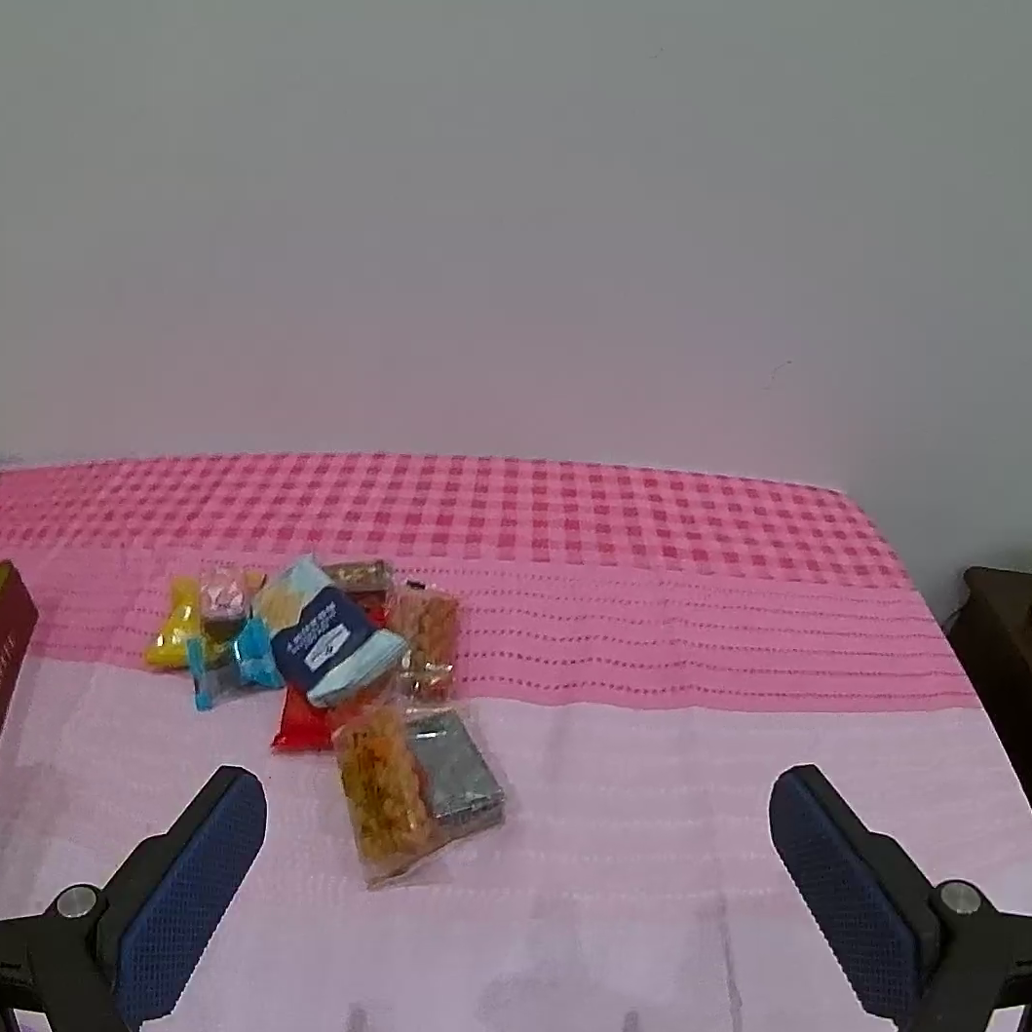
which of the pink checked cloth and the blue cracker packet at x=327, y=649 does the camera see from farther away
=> The blue cracker packet.
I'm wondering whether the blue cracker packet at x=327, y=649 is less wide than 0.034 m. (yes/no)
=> No.
